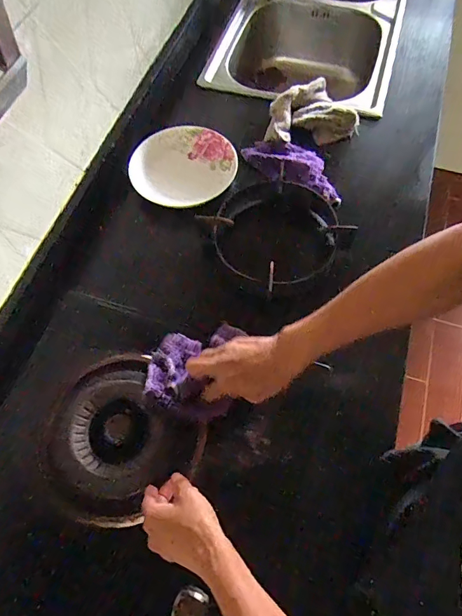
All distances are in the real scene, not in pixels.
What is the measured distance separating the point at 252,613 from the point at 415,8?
1613 mm

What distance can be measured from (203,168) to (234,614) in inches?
28.08

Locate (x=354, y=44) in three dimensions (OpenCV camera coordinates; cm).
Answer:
(34.9, -74.1, 115.2)

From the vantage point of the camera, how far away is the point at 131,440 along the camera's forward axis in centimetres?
53.9

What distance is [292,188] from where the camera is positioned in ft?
2.258

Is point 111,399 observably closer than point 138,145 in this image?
Yes

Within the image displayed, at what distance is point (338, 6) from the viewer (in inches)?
43.14

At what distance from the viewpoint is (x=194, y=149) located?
2.678 ft

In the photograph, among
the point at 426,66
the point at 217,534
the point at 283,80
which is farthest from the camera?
the point at 283,80

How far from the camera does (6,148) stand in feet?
1.751

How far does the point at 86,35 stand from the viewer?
64.8 cm

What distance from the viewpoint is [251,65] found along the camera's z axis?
4.200 ft

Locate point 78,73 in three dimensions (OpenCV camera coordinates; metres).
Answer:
(-0.240, -0.370, 0.645)

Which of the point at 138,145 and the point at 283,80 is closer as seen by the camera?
the point at 138,145

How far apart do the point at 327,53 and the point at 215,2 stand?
1.136ft

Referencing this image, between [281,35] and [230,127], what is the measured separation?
18.05 inches

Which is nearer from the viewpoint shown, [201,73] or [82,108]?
[82,108]

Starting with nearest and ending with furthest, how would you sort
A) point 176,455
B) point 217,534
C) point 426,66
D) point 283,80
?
point 217,534, point 176,455, point 426,66, point 283,80

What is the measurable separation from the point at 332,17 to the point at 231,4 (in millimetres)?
278

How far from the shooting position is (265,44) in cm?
121.2

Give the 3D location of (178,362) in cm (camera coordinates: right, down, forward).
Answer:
(-7.3, 7.6, 56.3)

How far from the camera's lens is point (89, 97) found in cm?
68.7

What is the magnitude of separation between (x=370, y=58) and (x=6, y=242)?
1118 mm
